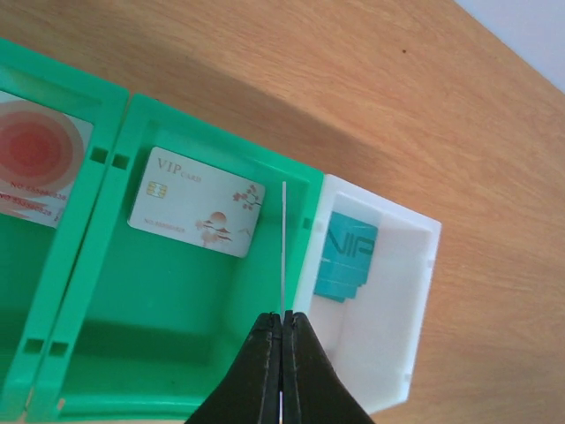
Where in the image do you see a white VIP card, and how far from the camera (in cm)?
[196, 201], 23.8 cm

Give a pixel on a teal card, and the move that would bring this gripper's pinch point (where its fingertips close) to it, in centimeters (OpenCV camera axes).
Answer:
(346,256), offset (5.8, 0.7, 20.8)

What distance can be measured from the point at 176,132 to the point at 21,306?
0.480 feet

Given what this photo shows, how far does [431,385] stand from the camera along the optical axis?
392mm

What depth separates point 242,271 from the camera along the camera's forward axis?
0.26 m

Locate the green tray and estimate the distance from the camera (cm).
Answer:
[132, 344], 23.9 cm

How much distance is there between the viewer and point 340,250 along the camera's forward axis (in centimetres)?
29.9

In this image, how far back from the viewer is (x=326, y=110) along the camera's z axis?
1.051ft

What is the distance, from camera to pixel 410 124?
0.37 meters

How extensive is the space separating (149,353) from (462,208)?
0.37m

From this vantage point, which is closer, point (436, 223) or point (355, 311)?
point (436, 223)

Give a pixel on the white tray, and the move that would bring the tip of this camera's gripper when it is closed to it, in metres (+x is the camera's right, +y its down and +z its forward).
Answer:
(397, 309), offset (0.096, 0.048, 0.186)

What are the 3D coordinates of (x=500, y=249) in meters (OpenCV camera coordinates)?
(0.295, 0.053, 0.457)

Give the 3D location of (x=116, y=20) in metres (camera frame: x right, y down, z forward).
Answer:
(-0.113, -0.130, 0.236)

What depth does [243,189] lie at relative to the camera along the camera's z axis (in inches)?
10.03

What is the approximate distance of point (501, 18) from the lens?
1.395ft

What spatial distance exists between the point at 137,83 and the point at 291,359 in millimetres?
235

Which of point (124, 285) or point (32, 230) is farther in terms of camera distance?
point (124, 285)

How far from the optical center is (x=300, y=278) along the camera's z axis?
0.21m

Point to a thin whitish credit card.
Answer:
[283,247]

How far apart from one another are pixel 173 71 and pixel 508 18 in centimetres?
42.2

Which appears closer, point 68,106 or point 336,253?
point 68,106
